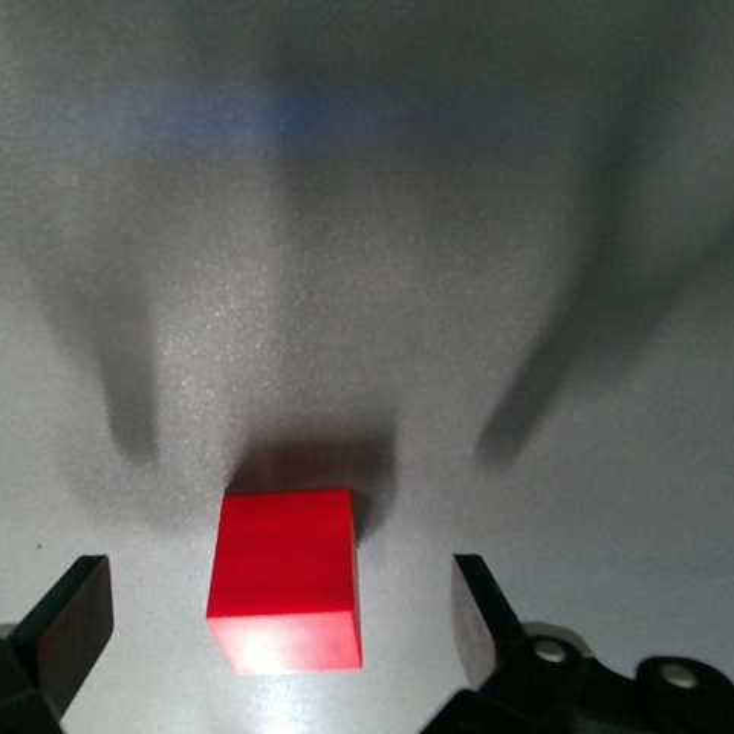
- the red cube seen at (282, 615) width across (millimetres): 36
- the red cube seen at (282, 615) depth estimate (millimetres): 139
